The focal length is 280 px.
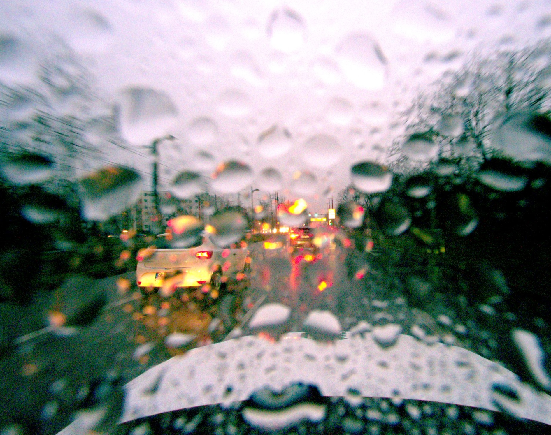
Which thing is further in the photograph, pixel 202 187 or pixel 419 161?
pixel 202 187

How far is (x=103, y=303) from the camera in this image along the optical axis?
19.3 ft

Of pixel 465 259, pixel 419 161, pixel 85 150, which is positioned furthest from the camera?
pixel 419 161

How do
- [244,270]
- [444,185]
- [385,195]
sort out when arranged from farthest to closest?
[385,195]
[444,185]
[244,270]

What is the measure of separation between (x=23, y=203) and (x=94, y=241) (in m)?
8.62

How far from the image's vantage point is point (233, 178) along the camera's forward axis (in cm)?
3006

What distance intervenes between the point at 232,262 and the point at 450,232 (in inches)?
671

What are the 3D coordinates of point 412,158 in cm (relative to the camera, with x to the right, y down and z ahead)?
(874, -366, 1682)

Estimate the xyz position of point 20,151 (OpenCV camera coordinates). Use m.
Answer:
(-16.45, -4.28, 21.74)

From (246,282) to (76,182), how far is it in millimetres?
6896

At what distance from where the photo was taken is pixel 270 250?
670 inches

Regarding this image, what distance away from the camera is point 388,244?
21.2 metres

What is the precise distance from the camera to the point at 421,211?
26.2 metres

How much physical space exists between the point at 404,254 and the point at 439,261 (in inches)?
177

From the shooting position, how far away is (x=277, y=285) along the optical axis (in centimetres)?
733

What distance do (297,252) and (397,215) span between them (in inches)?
926

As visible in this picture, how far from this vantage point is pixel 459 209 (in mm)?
24062

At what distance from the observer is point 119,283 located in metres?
6.05

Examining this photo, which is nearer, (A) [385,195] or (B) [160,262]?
(B) [160,262]

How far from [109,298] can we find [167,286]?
106 cm

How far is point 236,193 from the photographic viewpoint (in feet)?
99.1

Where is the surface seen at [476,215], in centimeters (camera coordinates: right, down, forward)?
(1523, -19, 1931)

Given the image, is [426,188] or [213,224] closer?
[213,224]
